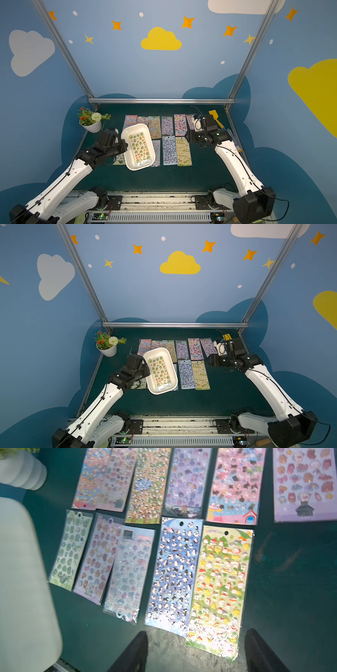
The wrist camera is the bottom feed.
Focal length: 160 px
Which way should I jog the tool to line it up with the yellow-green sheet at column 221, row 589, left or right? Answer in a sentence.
With the gripper as reference, the yellow-green sheet at column 221, row 589 sits to the right.

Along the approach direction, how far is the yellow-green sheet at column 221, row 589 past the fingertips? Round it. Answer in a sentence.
The approach depth from the fingertips to the yellow-green sheet at column 221, row 589 is about 18cm.

